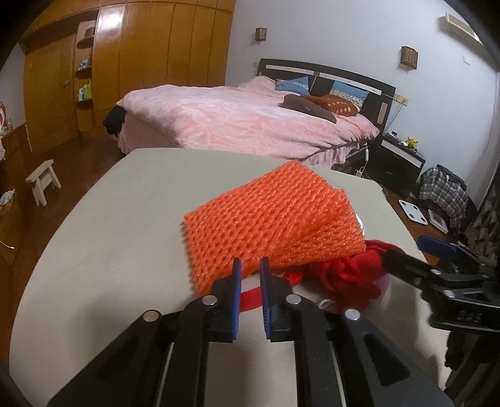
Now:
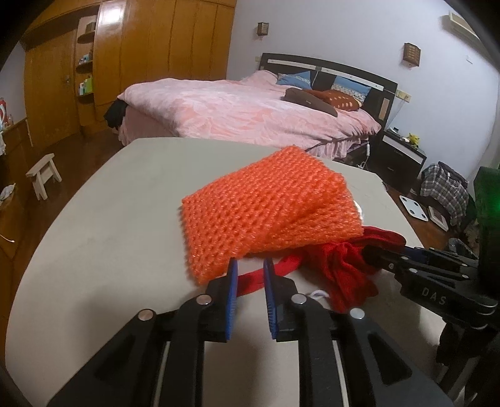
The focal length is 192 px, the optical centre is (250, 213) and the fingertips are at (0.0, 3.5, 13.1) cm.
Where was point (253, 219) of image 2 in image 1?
[257, 239]
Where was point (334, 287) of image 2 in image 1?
[335, 297]
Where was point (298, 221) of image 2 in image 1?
[301, 239]
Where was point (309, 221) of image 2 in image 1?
[312, 238]
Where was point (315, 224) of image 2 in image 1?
[318, 242]
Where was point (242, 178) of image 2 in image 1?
[245, 195]
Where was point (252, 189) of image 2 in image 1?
[255, 208]
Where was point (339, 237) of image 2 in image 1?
[342, 253]
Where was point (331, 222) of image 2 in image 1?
[333, 239]
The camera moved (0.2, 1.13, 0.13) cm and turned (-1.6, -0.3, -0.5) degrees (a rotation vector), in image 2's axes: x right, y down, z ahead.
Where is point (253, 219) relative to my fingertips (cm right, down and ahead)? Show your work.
In image 1: (257, 239)
Lens distortion: small
With the camera's turn undone = (257, 239) rotated by (1.6, 0.3, 0.5) degrees = (258, 234)
Shift in y = 234 − 219 = 15 px
Pixels from centre = 234 − 213 = 21 px
Depth = (focal length × move down − pixels from centre × move ahead) / shift = (192 × 1.13 − 21 × 0.13) / 15 = (216.96 − 2.73) / 15 = 214.23 / 15 = 14.3 cm
Right of the camera = (x − centre x) × depth / focal length = (253 − 250) × 14.3 / 192 = 0.2 cm
Down from the camera = (y − centre y) × depth / focal length = (219 − 213) × 14.3 / 192 = 0.4 cm
From the fingertips = (right, down, depth) − fingertips = (0.2, 0.4, 14.3) − (0.0, 3.5, 13.1) = (0.2, -3.1, 1.2) cm
Would closing now pinch that exact spot? no
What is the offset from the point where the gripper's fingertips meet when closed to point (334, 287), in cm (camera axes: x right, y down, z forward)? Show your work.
In image 1: (335, 297)
Lens distortion: too large to triangulate
Estimated depth ≈ 15.1 cm
Right of the camera ≈ 7.6 cm
Down from the camera ≈ 6.7 cm
From the fingertips = (right, down, depth) − fingertips = (7.6, 6.7, 15.1) − (0.0, 3.5, 13.1) = (7.6, 3.2, 2.0) cm
Would closing now pinch that exact spot? no
